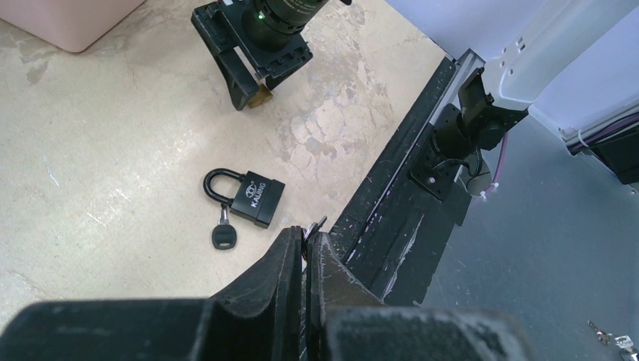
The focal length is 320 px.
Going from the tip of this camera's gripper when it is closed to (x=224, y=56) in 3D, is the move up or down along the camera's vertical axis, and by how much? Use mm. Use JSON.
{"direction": "up", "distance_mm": 162}

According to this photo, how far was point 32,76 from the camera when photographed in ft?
1.153

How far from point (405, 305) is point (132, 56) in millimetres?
463

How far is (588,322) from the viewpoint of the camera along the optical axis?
505 millimetres

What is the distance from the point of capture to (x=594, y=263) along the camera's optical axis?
22.35 inches

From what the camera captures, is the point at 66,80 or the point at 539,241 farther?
the point at 539,241

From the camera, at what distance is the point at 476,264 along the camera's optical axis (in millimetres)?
469

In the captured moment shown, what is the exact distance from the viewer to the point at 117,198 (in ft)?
1.102

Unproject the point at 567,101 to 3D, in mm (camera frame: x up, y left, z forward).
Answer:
(170, -505, 667)

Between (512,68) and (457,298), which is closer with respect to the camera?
(512,68)

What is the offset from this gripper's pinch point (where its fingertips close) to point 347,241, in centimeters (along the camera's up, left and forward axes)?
(-5.1, -3.8, 26.7)

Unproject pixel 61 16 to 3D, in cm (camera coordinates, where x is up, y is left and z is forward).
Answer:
(16.8, 26.5, 32.3)

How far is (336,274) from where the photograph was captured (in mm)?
91

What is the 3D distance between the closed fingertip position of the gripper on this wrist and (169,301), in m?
0.115

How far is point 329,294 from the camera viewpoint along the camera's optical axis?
75mm

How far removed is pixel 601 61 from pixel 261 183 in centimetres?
66.1

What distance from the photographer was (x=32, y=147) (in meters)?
0.325

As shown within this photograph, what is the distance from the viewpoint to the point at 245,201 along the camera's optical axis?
0.361 m

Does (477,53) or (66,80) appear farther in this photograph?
(477,53)

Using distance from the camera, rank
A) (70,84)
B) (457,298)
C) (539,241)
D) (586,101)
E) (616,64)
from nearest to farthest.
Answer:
(70,84) < (457,298) < (539,241) < (616,64) < (586,101)

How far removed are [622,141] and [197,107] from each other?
2.638 feet

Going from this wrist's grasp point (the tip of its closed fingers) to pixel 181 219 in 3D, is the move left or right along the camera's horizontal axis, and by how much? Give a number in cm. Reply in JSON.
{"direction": "left", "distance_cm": 14.8}

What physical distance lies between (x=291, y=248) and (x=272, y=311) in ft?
0.171

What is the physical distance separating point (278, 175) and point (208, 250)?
4.94 inches

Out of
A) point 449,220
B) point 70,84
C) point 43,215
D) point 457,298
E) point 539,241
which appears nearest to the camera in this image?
point 43,215

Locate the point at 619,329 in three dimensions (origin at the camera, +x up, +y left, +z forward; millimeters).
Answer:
(-239, -481, 525)

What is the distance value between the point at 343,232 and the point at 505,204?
30.6 cm
